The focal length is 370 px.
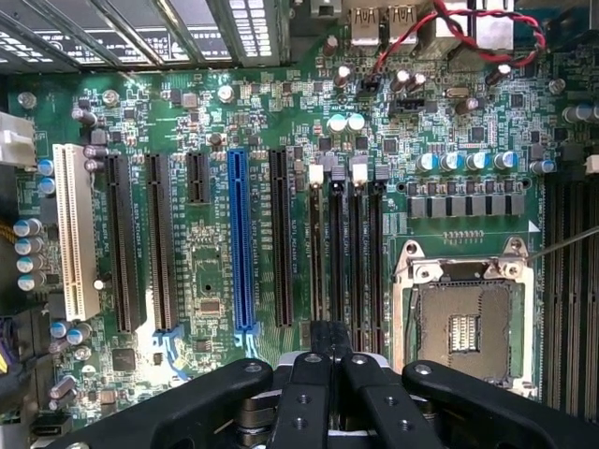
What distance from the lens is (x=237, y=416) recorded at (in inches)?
3.87

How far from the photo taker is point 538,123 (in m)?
0.192

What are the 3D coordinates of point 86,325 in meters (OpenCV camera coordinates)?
(-0.113, 0.052, 0.194)

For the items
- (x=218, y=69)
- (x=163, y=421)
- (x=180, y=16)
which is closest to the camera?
(x=163, y=421)

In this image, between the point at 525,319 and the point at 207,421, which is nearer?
the point at 207,421

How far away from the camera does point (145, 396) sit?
0.199 meters

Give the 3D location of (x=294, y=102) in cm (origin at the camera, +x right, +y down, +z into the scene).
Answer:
(-0.2, -6.5, 18.9)

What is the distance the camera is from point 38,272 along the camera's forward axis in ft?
0.623

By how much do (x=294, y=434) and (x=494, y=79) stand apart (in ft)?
0.621

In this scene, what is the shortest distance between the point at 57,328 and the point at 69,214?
0.060 m

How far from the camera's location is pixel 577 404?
0.201 metres

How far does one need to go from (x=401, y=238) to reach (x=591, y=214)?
10.1cm

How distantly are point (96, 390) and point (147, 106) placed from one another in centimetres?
15.5

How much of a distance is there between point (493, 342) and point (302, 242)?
0.385ft

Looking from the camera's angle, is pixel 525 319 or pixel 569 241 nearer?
pixel 569 241

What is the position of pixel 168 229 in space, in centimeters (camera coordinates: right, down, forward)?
(-6.8, 0.0, 19.1)

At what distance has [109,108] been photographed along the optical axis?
0.616ft

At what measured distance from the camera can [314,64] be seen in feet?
0.615

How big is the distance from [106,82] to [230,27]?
8.3 centimetres

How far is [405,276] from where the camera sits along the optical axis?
194 millimetres

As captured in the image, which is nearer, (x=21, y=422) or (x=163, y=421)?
(x=163, y=421)

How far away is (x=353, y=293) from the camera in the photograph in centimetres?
19.4

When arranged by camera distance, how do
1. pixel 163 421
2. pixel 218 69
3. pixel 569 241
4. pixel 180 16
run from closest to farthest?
pixel 163 421, pixel 180 16, pixel 569 241, pixel 218 69
